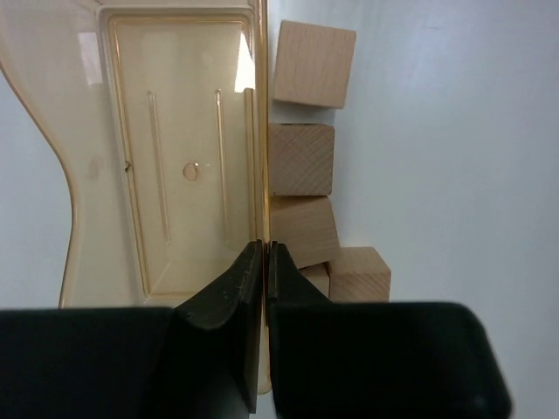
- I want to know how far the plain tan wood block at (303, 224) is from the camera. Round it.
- 16 centimetres.
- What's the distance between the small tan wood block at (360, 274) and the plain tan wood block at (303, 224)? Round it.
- 4 centimetres.
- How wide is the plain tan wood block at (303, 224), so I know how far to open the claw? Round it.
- 3 centimetres.
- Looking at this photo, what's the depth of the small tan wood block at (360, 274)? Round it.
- 17 centimetres.
